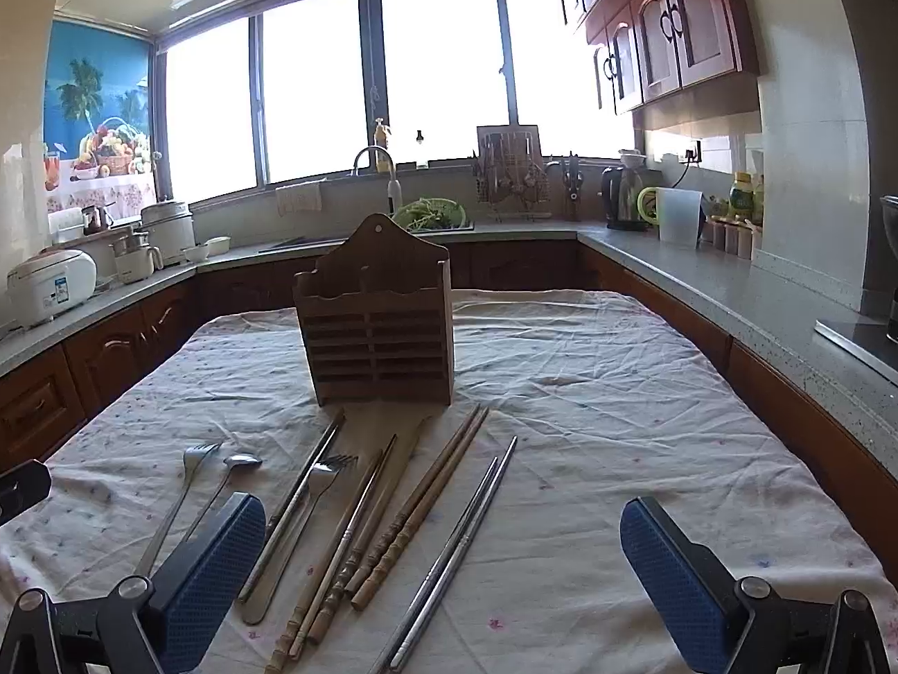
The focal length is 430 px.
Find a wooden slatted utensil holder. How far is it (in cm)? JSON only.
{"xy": [375, 299], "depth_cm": 38.7}
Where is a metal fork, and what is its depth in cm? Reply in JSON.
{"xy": [326, 471], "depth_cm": 32.8}
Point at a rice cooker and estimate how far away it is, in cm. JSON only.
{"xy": [168, 221], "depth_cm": 155.7}
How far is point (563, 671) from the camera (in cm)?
16.2
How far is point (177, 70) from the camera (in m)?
1.69
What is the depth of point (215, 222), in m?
1.92
